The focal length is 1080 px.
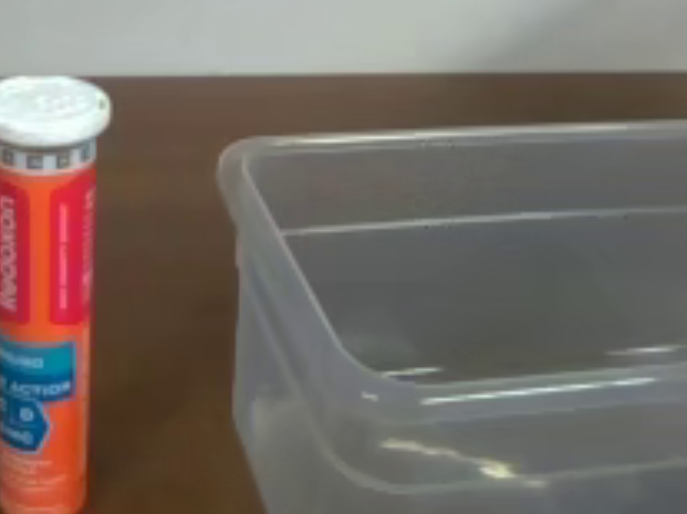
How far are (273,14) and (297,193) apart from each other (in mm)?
316

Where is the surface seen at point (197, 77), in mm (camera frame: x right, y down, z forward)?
(-89, -108, 639)

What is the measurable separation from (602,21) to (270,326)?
0.49 meters

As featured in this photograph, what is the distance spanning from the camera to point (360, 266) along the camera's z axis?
1.224ft

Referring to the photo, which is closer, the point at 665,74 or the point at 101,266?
the point at 101,266

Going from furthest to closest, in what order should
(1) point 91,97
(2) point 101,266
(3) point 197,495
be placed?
1. (2) point 101,266
2. (3) point 197,495
3. (1) point 91,97

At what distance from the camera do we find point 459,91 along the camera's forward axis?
669mm

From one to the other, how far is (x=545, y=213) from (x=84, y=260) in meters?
0.17

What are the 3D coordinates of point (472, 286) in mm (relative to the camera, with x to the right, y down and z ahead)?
(45, 10, 396)

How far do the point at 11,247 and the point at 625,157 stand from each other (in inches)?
8.62

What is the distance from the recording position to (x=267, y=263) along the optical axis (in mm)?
293

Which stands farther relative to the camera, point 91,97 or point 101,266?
point 101,266

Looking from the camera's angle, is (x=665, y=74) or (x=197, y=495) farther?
(x=665, y=74)

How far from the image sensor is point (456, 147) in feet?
1.18

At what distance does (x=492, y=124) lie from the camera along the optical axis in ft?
2.08

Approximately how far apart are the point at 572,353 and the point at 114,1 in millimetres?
333

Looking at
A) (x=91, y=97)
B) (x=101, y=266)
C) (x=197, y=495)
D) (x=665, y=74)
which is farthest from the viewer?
(x=665, y=74)

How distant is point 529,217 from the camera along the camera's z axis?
0.39m

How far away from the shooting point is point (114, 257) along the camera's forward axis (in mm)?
458

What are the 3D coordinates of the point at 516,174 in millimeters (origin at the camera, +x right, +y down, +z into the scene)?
(57, -29, 374)

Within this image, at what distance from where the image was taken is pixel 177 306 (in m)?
0.43

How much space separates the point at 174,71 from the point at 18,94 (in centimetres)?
37.9

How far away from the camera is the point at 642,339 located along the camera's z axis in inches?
17.34
